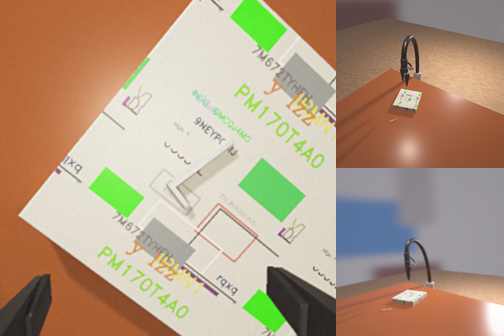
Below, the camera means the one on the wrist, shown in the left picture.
Query: Need depth of the spot at 217,32 from the camera.
Result: approx. 225 mm
Query: Need depth of the spot at 296,210 from the camera.
Result: approx. 255 mm
Query: Need depth of the box located at 251,201 from the camera.
Result: approx. 249 mm
Query: Need depth of the spot at 302,128 from the camera.
Result: approx. 245 mm
Query: Need depth of the hex key located at 195,169 from the camera.
Result: approx. 233 mm
Query: Need depth of the spot at 177,164 from the camera.
Result: approx. 236 mm
